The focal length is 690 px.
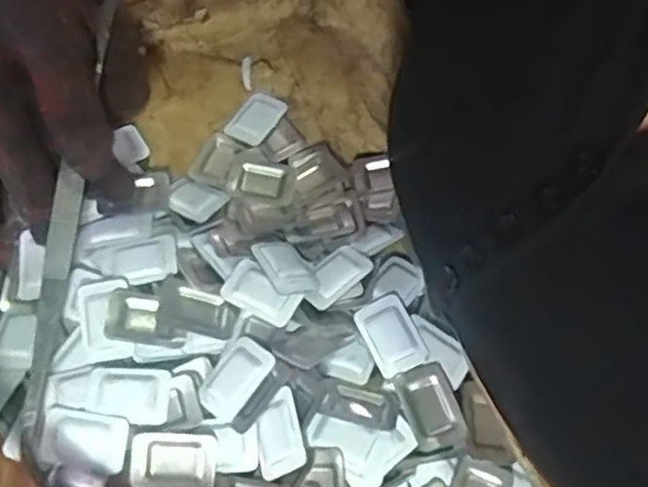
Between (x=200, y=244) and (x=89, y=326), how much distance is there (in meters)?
0.071

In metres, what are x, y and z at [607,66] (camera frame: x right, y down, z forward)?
(0.094, -0.059, 0.229)

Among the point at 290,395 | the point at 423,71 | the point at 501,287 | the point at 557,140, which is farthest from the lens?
the point at 290,395

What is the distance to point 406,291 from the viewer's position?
374mm

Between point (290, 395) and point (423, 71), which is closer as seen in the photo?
point (423, 71)

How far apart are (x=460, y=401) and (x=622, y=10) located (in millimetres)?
203

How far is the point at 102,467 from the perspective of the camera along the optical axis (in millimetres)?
328

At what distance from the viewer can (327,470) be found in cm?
33.0

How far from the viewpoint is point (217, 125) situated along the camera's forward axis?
0.436 metres

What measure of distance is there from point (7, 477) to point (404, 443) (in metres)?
0.191

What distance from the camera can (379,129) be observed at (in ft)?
1.395

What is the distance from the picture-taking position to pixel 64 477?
320 mm

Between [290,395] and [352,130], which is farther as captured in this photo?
[352,130]

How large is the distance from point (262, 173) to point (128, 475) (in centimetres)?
18.0

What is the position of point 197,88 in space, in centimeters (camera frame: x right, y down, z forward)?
(-8.2, -10.0, 44.3)

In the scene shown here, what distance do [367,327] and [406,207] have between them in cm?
7.0

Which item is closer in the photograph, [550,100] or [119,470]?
[550,100]

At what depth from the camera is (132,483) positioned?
32.7 cm

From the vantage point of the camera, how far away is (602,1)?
0.226 m

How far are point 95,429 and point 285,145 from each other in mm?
199

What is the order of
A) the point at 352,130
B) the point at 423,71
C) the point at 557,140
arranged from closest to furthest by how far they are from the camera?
the point at 557,140
the point at 423,71
the point at 352,130

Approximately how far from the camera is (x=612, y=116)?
22.9 centimetres

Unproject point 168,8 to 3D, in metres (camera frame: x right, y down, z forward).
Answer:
(-0.100, -0.151, 0.443)
